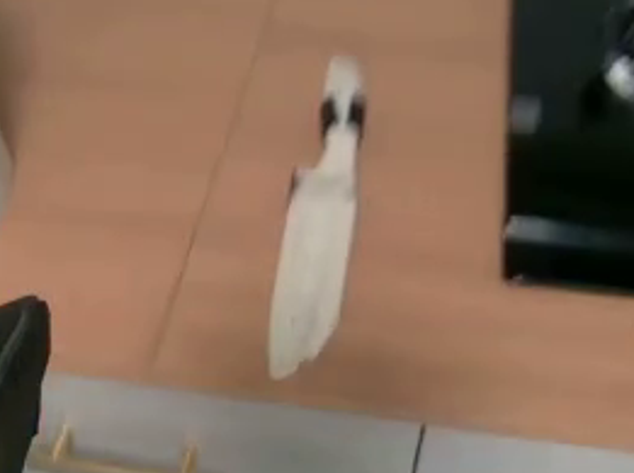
Let's figure out how wide the white knife is. -> 0.04 metres
From the camera, how far is the white knife? -> 0.49 metres
